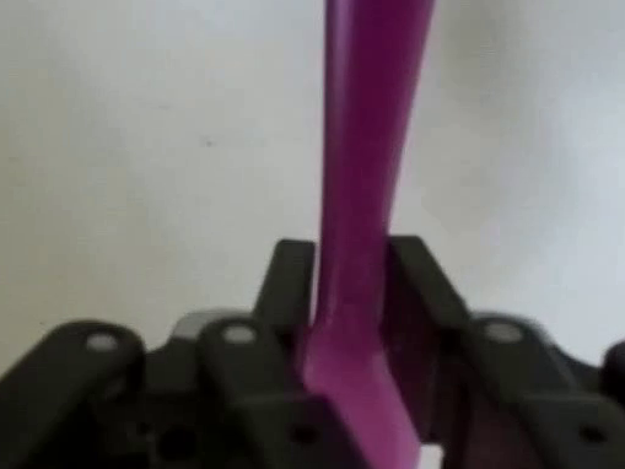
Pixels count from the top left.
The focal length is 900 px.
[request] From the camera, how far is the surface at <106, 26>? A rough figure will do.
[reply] 9 inches
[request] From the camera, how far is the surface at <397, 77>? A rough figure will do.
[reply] 5 inches
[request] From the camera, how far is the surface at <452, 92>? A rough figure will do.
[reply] 10 inches
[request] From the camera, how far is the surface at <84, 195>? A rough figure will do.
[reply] 10 inches
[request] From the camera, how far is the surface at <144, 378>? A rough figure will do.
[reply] 5 inches
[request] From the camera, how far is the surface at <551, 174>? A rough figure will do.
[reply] 10 inches
